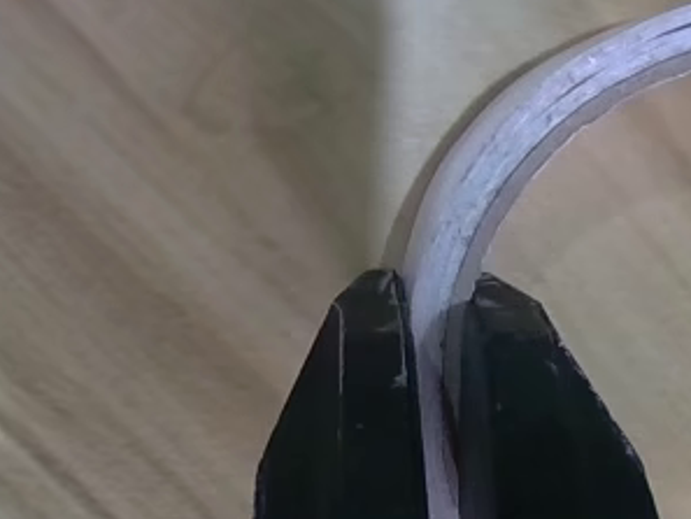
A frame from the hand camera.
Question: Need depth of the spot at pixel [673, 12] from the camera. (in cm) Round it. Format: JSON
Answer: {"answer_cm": 11}

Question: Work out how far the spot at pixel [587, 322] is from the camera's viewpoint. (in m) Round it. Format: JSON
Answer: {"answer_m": 0.12}

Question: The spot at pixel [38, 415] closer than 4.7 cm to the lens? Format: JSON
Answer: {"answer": false}

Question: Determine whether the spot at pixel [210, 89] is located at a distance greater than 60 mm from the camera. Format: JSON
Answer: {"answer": true}

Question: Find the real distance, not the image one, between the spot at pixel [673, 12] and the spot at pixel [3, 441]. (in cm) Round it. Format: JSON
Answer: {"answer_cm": 9}

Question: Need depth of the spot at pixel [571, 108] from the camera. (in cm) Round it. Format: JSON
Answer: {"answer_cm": 11}

